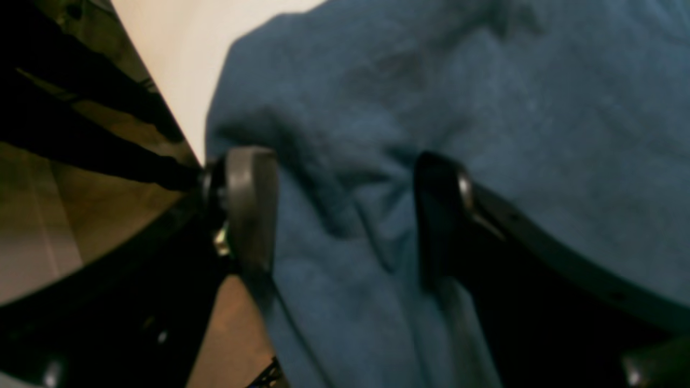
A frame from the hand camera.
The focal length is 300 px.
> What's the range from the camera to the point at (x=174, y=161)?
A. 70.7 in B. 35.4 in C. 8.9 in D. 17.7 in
B
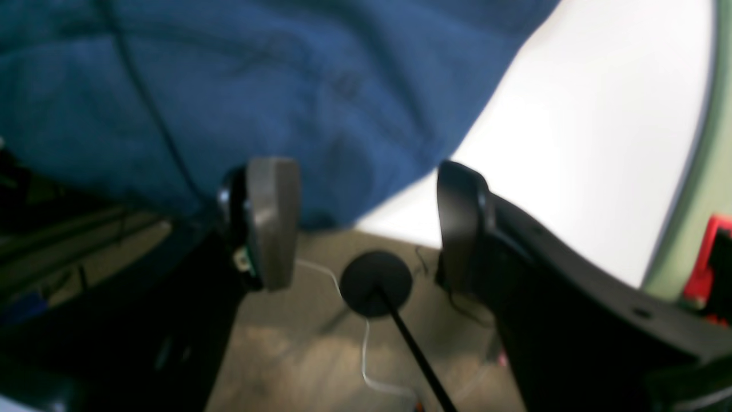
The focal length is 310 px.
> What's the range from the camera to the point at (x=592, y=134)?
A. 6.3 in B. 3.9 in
A
